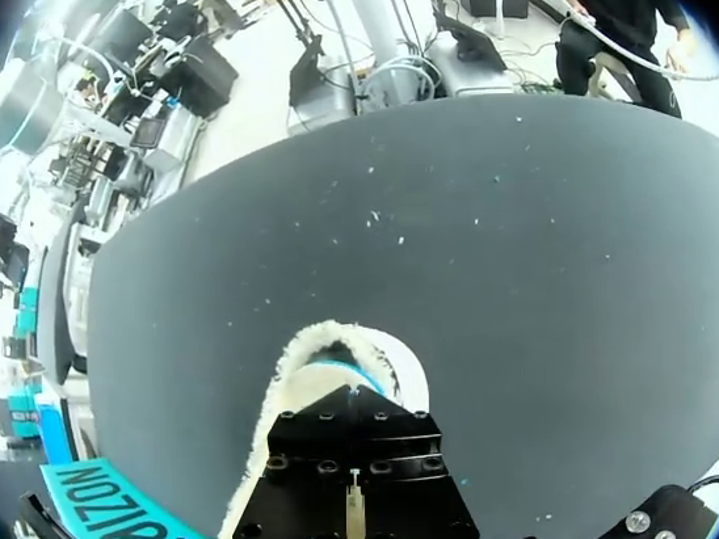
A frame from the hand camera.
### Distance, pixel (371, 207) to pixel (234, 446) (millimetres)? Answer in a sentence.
I get 212 mm.

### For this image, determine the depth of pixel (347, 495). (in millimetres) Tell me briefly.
53 mm from the camera.

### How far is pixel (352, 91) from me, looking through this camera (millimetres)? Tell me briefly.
Looks like 828 mm.

